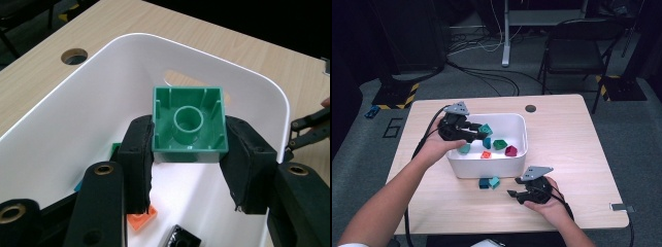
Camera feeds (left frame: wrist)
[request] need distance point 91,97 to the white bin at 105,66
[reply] 3.5 cm
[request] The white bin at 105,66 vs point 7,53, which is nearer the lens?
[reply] the white bin at 105,66
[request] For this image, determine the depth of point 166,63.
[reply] 25.1 cm
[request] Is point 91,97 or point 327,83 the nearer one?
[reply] point 91,97
